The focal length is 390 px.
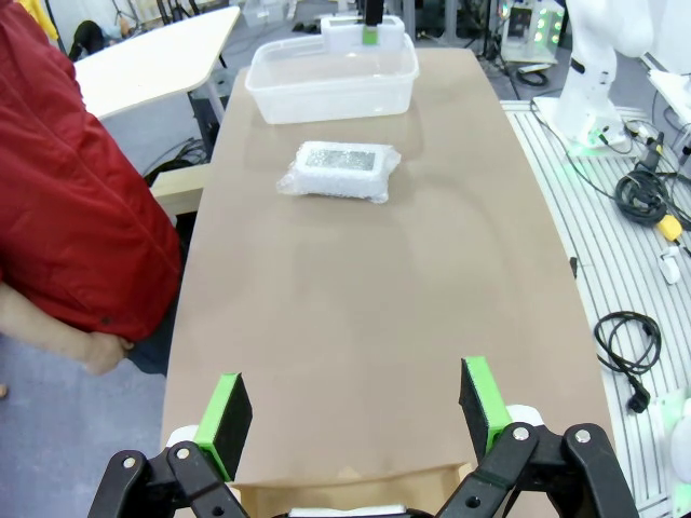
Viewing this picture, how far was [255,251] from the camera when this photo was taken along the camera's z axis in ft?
1.95

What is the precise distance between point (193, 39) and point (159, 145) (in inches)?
53.17

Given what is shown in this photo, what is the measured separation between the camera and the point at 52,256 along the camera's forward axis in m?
0.48

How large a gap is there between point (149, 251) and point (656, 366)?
96.3 cm

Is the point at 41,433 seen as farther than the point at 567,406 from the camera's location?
Yes

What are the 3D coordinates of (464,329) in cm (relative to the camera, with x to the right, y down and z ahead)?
(15.4, 8.5, 50.0)

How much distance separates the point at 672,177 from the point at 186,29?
1602mm

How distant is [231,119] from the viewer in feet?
2.57

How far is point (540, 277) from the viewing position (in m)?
0.53

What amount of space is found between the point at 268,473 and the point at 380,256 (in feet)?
1.10

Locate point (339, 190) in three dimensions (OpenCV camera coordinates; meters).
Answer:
(-0.014, -0.118, 0.613)

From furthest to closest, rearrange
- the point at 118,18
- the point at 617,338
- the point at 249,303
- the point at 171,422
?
the point at 118,18 > the point at 617,338 > the point at 249,303 > the point at 171,422

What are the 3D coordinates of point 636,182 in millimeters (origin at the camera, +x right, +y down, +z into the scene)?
(683, -196, 741)

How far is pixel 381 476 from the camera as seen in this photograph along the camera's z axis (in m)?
0.41

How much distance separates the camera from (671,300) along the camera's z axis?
24.10 inches

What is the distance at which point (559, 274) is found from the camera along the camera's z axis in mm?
528

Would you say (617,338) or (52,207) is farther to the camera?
(617,338)

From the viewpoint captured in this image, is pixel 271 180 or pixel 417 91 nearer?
pixel 271 180

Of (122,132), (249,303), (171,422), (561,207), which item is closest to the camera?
(171,422)

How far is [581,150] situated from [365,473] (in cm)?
86.5

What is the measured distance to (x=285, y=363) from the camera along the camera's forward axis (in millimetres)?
498

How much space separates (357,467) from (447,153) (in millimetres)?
533

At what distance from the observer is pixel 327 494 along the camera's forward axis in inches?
16.03
